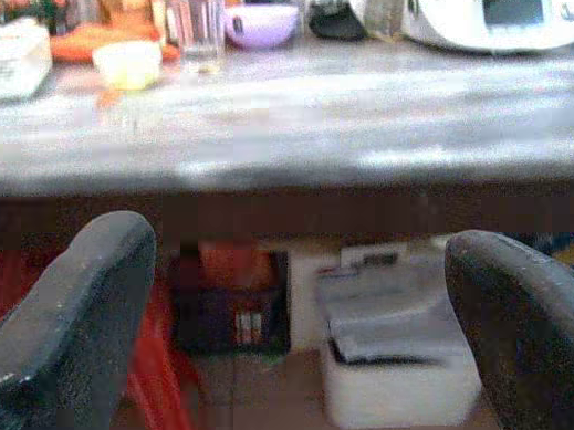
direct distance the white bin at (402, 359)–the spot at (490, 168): 54 cm
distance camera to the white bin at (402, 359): 81 cm
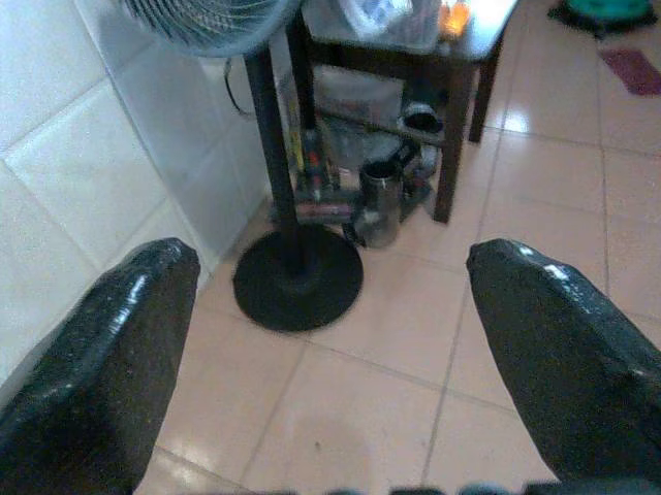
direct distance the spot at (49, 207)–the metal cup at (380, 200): 58 cm
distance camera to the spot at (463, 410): 76 cm
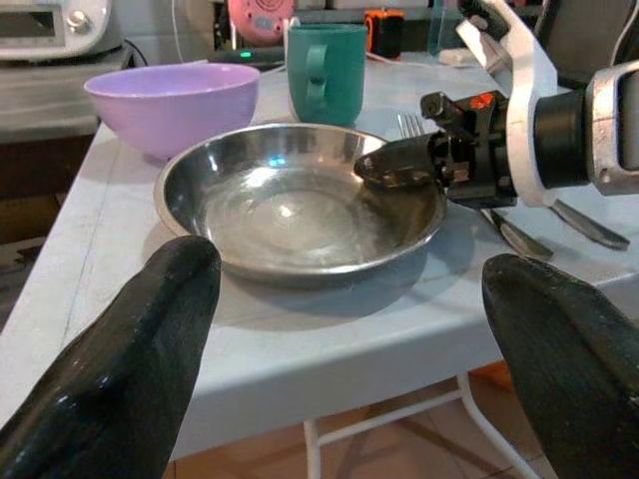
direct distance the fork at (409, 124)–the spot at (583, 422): 38 cm
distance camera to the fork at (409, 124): 41 cm
